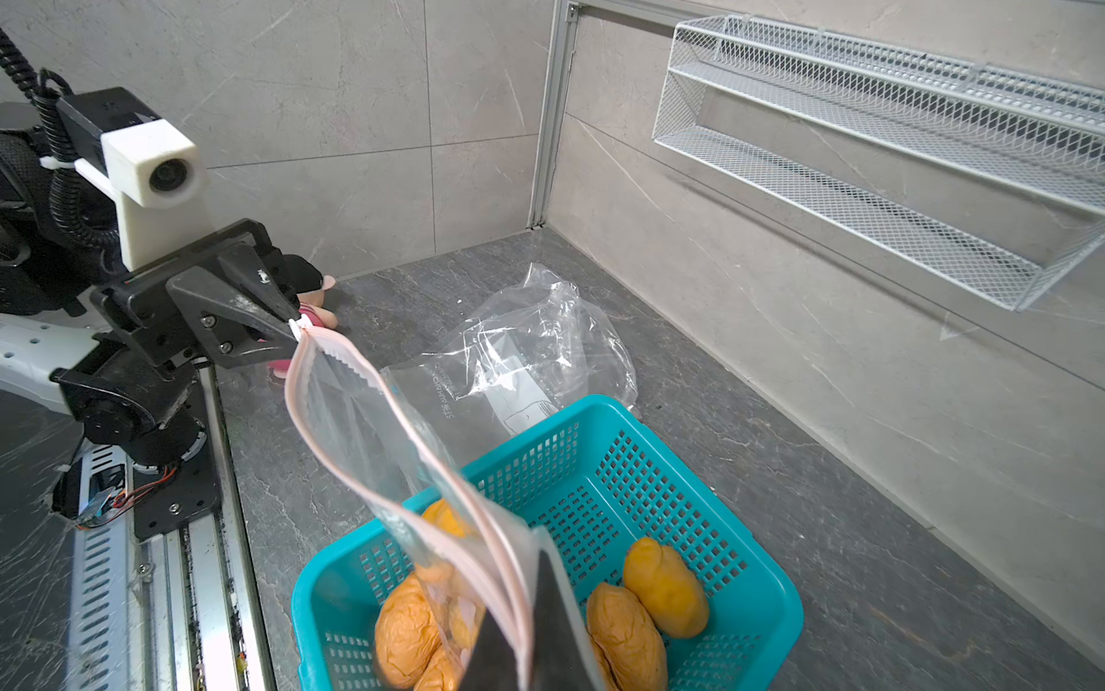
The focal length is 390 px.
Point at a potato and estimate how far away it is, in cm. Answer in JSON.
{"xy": [662, 581], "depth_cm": 36.2}
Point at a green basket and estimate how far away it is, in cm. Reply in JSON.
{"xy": [589, 476], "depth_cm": 48.9}
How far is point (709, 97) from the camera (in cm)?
59.3
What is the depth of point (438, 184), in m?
0.802
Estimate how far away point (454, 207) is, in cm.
85.5
